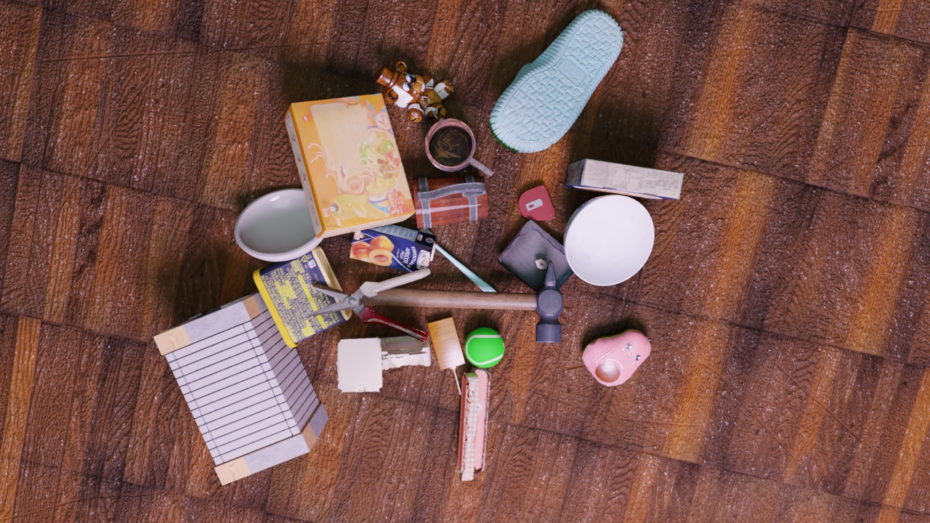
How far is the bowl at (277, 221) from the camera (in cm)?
104.6
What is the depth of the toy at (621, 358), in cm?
109.2
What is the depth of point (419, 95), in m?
0.997
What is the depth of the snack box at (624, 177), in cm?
101.1
